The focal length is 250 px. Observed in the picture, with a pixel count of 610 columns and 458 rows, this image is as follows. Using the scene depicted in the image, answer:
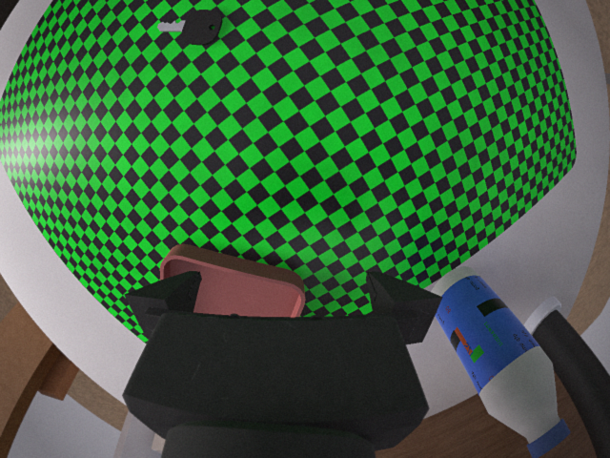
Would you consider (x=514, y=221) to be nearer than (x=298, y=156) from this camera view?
No

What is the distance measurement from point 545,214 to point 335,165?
0.808 feet

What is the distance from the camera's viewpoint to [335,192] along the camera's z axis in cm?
15.9

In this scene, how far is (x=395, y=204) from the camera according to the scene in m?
0.17

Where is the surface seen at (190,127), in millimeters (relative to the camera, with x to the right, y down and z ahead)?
(-72, -64, 134)

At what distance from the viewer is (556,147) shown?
145 millimetres

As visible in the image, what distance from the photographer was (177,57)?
4.46 inches

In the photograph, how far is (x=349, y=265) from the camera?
0.18 metres

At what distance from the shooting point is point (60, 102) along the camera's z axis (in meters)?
0.11

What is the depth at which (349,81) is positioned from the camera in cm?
12.9

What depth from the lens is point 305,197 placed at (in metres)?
0.16

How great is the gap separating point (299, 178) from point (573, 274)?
0.48 m

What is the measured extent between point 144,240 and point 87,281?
111mm

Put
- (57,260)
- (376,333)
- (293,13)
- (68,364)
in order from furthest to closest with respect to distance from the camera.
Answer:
(68,364) > (57,260) > (293,13) > (376,333)

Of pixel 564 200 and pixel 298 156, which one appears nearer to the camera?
pixel 298 156

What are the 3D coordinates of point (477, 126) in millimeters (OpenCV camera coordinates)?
(127, -76, 141)

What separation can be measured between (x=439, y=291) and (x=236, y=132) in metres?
0.20
